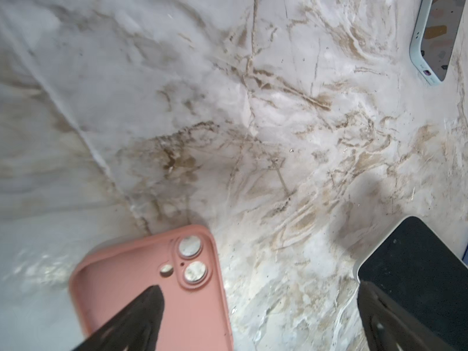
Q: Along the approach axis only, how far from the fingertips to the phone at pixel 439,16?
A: 22.1 cm
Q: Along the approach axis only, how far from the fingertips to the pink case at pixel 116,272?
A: 2.0 cm
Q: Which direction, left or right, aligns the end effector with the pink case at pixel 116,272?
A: left
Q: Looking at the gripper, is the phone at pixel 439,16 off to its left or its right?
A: right
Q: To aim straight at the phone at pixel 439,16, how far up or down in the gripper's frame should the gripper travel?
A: up by 14.7 cm
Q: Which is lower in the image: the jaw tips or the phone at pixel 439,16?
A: the jaw tips
